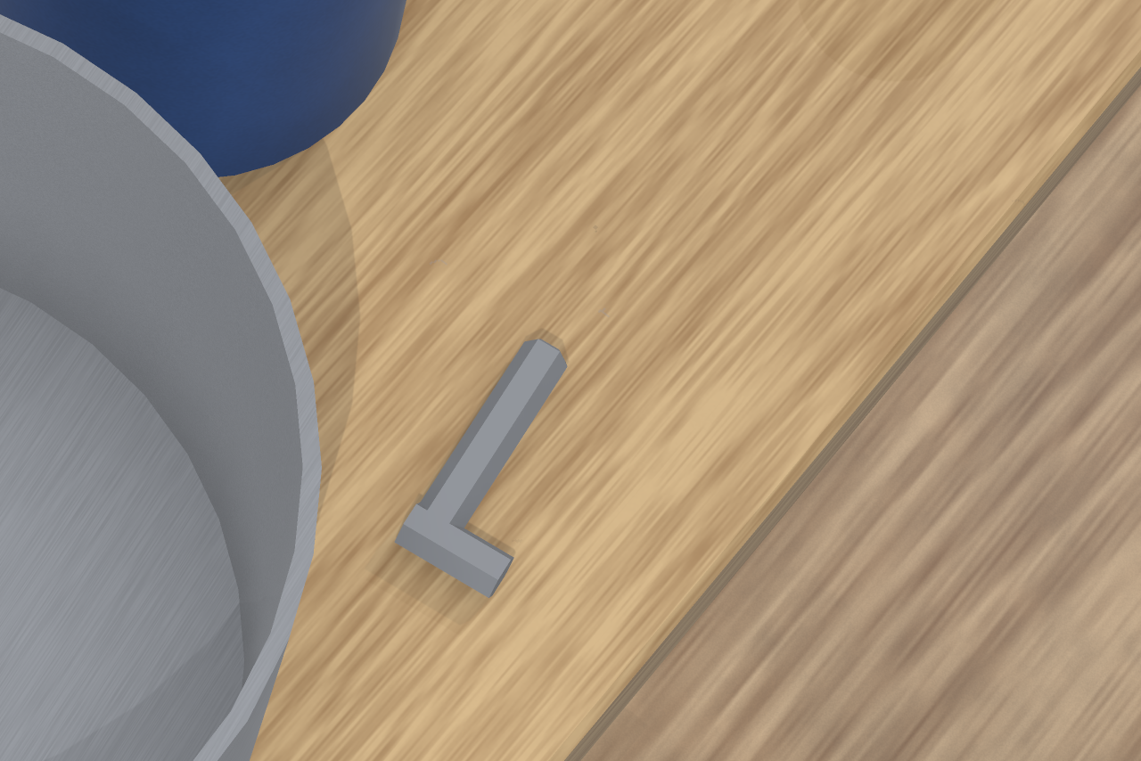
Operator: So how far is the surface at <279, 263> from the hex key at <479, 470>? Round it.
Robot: about 2 in
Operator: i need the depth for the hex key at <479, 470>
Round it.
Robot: about 29 in
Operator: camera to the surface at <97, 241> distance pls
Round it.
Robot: about 28 in
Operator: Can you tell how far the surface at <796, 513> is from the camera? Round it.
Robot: about 69 in
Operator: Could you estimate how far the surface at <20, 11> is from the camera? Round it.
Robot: about 29 in
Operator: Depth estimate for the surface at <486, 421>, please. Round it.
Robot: about 29 in
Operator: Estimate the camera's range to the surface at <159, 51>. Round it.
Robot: about 28 in
